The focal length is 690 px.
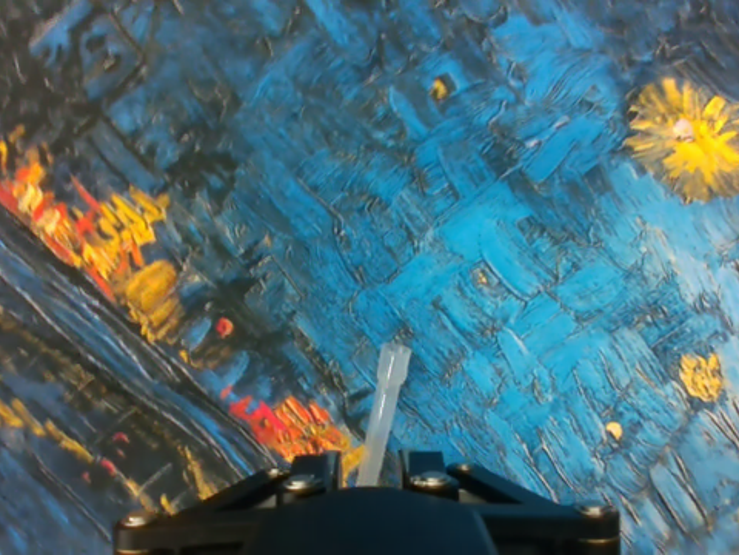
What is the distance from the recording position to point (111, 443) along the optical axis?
0.347 meters

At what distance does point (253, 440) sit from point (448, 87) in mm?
192

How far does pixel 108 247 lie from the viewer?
0.331 metres

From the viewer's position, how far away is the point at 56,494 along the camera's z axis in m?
0.352

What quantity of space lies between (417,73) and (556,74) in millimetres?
62

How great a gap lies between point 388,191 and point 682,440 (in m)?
0.184

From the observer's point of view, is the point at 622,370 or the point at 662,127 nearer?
the point at 662,127

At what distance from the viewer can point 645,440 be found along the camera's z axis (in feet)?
1.090

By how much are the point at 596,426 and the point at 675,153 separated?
13.2 cm

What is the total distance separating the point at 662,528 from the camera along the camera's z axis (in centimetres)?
34.2

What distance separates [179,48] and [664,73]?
217mm

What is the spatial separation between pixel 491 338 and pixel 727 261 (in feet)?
0.372

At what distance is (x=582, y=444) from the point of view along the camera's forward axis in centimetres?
33.5

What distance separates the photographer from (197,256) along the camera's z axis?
1.082 feet

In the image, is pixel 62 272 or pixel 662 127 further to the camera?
pixel 62 272

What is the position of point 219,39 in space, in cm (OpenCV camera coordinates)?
(-6.8, -10.7, 31.4)

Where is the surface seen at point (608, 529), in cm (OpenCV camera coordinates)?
(3.9, 4.1, 11.4)

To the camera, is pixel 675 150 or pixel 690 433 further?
pixel 690 433

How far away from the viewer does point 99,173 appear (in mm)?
326

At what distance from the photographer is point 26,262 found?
1.095 feet

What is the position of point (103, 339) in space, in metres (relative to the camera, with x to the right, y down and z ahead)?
(-0.128, 0.030, 0.338)
